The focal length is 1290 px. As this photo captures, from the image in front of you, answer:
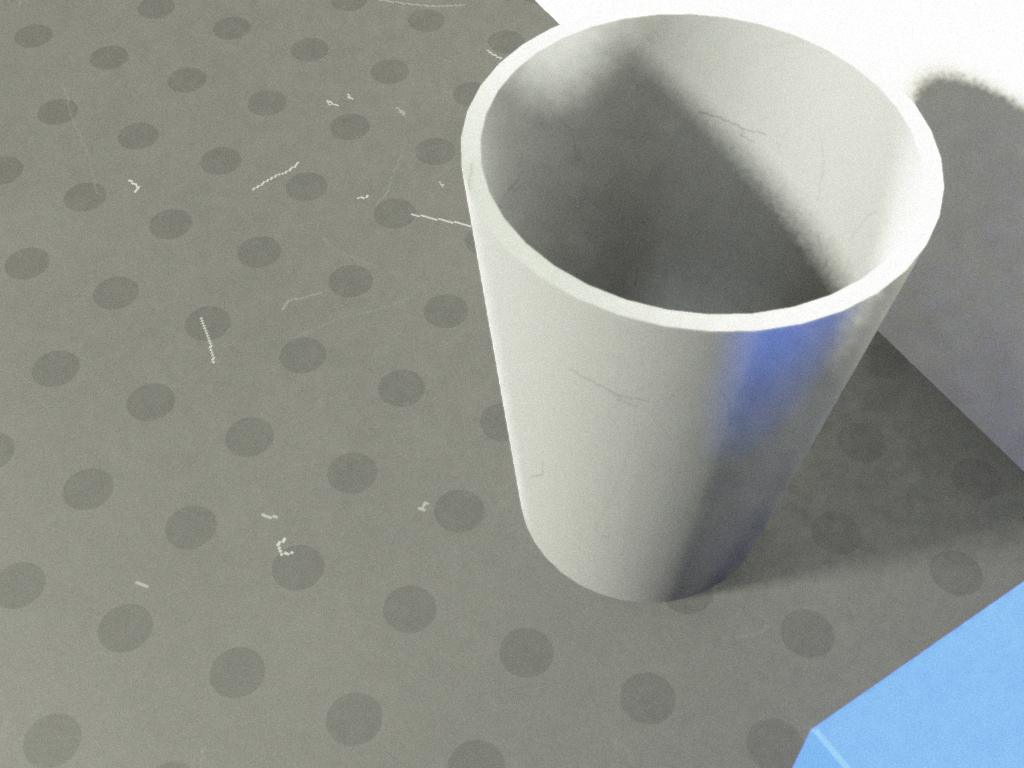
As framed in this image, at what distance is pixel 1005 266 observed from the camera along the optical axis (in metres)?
0.26

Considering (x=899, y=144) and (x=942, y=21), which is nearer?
(x=899, y=144)

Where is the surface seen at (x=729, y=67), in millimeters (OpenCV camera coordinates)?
(38, -55, 227)

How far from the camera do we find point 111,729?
24.3 cm

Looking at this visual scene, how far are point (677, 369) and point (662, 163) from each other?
69mm

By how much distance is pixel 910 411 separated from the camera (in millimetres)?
292

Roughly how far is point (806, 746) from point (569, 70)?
0.392ft

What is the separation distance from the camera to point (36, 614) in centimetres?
25.8

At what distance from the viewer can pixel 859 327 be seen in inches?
7.47

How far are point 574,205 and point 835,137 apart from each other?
49 mm

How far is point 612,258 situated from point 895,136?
67mm

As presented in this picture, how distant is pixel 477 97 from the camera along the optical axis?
0.678 ft

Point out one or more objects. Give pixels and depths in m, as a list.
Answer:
- cup [691,219]: 0.252 m

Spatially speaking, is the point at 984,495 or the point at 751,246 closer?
the point at 751,246

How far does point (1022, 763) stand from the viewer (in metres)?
0.20

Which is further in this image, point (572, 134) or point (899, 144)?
point (572, 134)

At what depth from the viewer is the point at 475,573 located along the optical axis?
10.43 inches

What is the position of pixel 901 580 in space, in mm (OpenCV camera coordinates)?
(80, 40, 265)
